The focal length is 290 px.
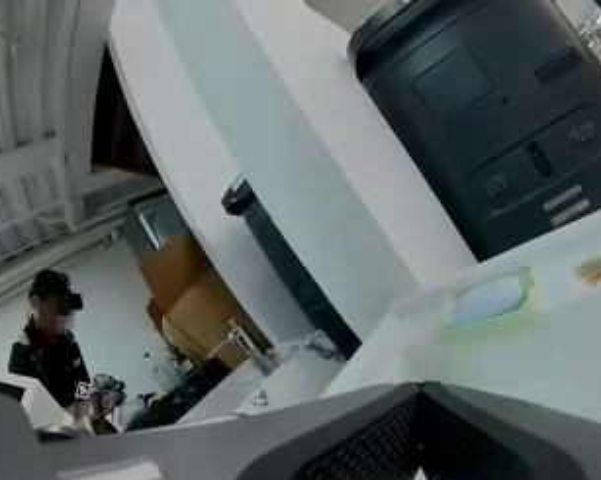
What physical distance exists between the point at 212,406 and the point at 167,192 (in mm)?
1792

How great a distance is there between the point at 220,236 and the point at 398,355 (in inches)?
45.34

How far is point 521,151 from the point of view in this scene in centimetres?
49.0

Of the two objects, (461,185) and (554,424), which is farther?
(461,185)

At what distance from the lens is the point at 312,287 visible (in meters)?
1.108

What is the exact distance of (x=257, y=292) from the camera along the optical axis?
1365 millimetres

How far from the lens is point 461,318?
28.1cm

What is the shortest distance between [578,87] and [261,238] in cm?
112.5

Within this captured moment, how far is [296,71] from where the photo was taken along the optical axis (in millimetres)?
495

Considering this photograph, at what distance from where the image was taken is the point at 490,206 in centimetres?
56.1

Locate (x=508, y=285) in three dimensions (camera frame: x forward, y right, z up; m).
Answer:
(0.253, 0.210, -0.049)

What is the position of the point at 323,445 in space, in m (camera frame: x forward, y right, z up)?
(0.068, 0.002, -0.051)

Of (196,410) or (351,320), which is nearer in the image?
(351,320)

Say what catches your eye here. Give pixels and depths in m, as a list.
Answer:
- soap dish (490,302): 0.257 m

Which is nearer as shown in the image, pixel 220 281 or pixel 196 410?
pixel 196 410

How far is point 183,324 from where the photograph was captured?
1418mm

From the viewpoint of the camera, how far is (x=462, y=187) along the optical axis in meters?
0.590

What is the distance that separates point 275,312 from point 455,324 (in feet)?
3.683
